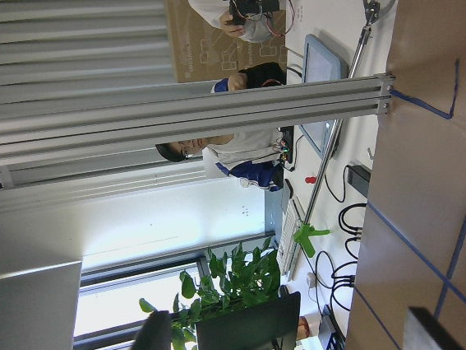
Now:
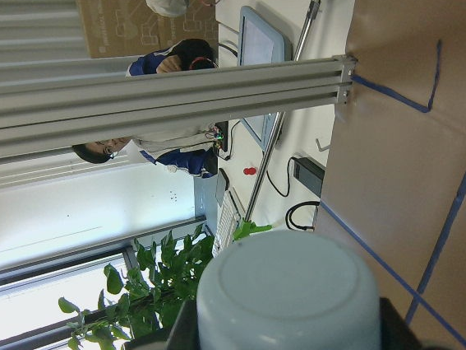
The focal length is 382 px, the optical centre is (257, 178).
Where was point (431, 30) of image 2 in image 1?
[450, 51]
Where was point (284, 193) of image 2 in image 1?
[341, 199]
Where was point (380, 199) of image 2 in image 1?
[416, 196]
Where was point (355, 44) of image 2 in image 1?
[393, 65]
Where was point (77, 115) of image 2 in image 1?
[174, 120]
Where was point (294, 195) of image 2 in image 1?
[349, 200]
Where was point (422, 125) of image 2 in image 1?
[446, 130]
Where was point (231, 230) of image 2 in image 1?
[293, 235]
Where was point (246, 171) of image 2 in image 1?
[307, 180]
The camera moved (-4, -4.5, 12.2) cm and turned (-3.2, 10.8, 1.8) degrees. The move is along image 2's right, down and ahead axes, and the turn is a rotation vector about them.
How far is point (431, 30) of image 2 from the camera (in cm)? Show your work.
Same point in image 1: (450, 51)
Lens distortion: small
With the camera's turn undone = (450, 51) rotated by (3.2, -10.8, -1.8) degrees = (365, 32)
Disparity in x = 365 − 431 = -66 px
Pixels from centre = 365 − 257 = 108 px
Depth = (focal length × move right − pixels from centre × move ahead) / disparity = (382 × (-4) − 108 × 12.2) / (-66) = (-1528 − 1317.6) / (-66) = -2845.6 / (-66) = 43.1 cm
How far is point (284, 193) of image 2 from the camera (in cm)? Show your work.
Same point in image 1: (341, 199)
Lens distortion: small
With the camera's turn undone = (341, 199) rotated by (3.2, -10.8, -1.8) degrees = (268, 176)
Disparity in y = 176 − 193 = -17 px
Pixels from centre = 176 − 178 = -2 px
Depth = (focal length × move down − pixels from centre × move ahead) / disparity = (382 × (-4.5) − (-2) × 12.2) / (-17) = (-1719 − (-24.4)) / (-17) = -1694.6 / (-17) = 99.7 cm
